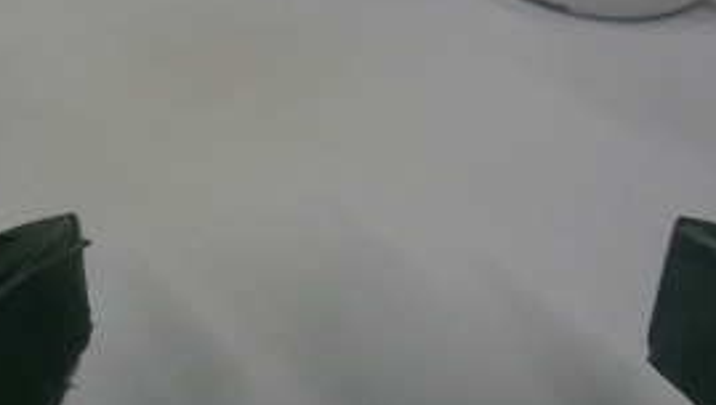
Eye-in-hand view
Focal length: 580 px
The z-distance from the camera to pixel (696, 270) is 8.4cm.
The 3D distance between pixel (696, 270) and pixel (22, 187) comes to 18.1cm.
The scene depth at pixel (86, 171) is 18.4cm.
The estimated distance from pixel (86, 171) to pixel (360, 91) is 10.3cm.
From the viewpoint of this photo, pixel (22, 187) is 17.7cm away.
By my estimate, pixel (121, 163) is 18.7cm from the camera.
